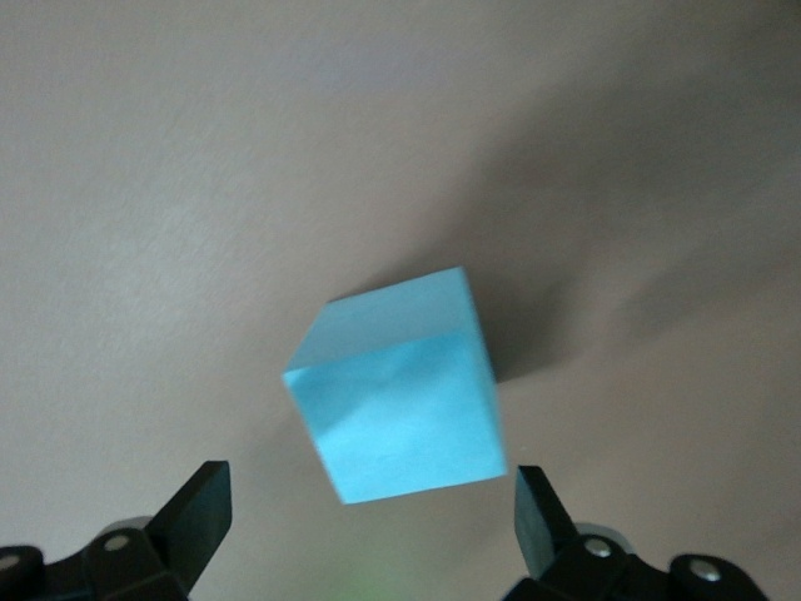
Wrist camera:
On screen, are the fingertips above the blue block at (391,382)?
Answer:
Nope.
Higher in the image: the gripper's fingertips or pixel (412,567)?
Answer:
The gripper's fingertips.
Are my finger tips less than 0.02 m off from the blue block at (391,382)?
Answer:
Nope.
